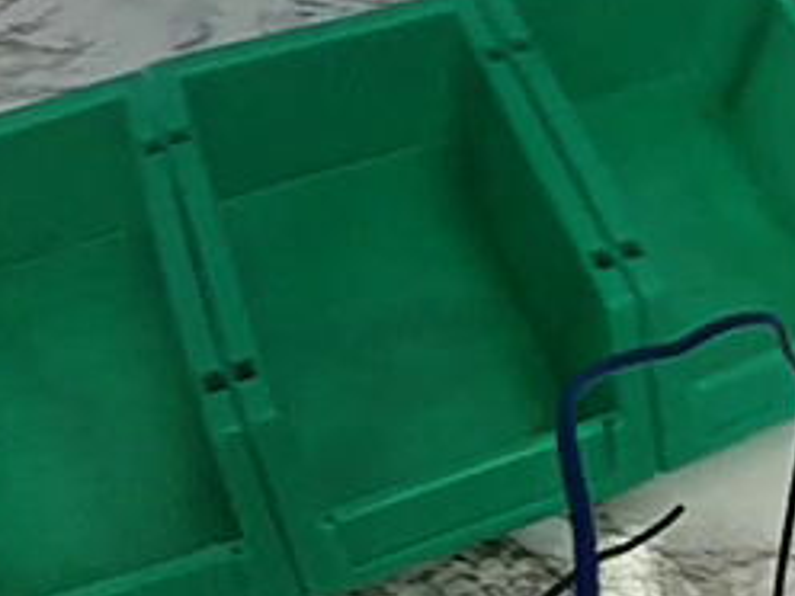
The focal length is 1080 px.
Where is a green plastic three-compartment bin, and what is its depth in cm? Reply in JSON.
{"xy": [216, 331], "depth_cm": 30.5}
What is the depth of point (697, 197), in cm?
44.5
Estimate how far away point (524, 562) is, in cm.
35.6
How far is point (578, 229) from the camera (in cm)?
33.7
